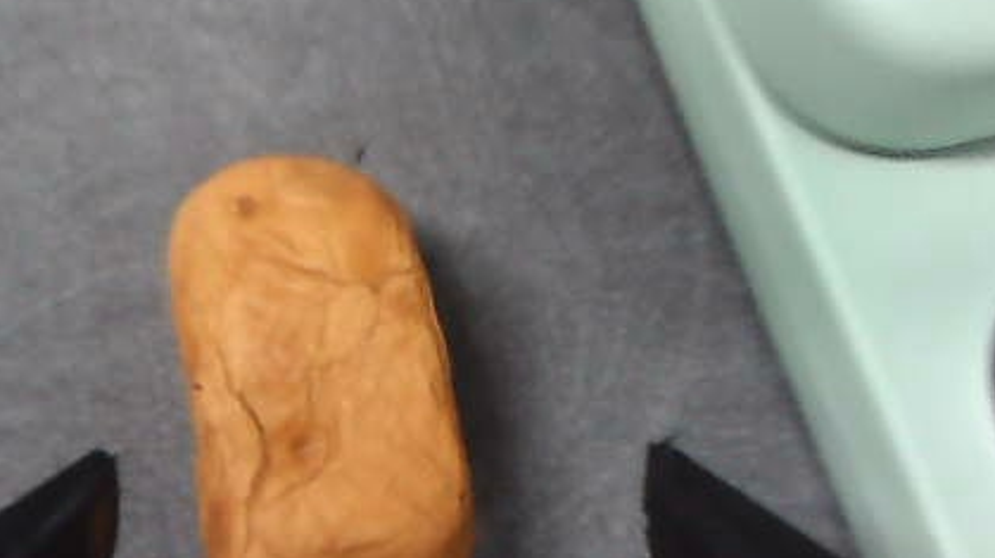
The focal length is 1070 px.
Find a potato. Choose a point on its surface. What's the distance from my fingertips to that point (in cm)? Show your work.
Where the fingertips would meet: at (388, 483), depth ≈ 12.3 cm
Potato: at (331, 457), depth ≈ 17.1 cm
Forward = object depth − fingertip depth = 17.1 − 12.3 = 4.8 cm
Right of the fingertips ≈ -0.9 cm
Down from the fingertips ≈ 0.7 cm
Straight-line distance = √(forward² + right² + down²) = √(4.8² + (-0.9)² + 0.7²) = 4.9 cm
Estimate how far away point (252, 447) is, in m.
0.170
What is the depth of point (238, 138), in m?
0.242
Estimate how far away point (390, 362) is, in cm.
17.7
